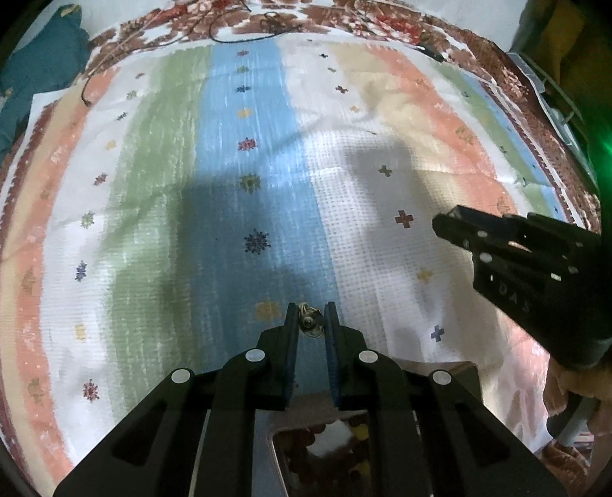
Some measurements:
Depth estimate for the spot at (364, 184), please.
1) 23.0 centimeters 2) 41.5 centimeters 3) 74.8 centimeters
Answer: 1
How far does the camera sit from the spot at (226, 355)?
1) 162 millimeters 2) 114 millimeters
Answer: 1
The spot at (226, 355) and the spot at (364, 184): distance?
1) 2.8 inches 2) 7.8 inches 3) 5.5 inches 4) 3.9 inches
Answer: 2
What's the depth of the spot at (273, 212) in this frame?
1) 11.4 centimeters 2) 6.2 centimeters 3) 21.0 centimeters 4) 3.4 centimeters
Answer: 3
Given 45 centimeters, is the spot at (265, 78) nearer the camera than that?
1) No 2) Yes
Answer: 2
